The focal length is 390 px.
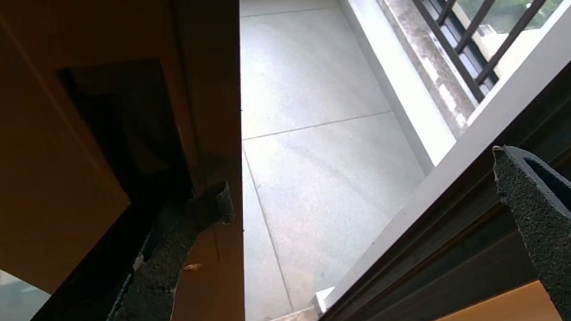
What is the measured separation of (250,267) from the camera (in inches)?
46.71

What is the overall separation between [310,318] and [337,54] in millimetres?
1042

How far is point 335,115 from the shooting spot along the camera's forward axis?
1485 mm

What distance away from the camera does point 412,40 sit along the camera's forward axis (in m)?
1.336

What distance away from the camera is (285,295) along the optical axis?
3.808ft

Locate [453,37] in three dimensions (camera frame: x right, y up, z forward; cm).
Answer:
(58.5, 42.5, 132.1)

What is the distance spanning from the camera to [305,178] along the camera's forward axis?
53.14 inches

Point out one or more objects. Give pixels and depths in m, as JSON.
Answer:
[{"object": "tiled balcony floor", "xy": [304, 139], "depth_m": 1.419}]

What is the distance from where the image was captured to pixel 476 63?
125.3 centimetres

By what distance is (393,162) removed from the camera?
1.421 meters

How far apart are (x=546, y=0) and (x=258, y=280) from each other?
3.634ft

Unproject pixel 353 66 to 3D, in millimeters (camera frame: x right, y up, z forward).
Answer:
(282, 383, 1606)

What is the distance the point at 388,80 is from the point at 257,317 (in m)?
0.992

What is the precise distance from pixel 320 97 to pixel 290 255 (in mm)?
628

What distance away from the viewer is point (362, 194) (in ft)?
4.421
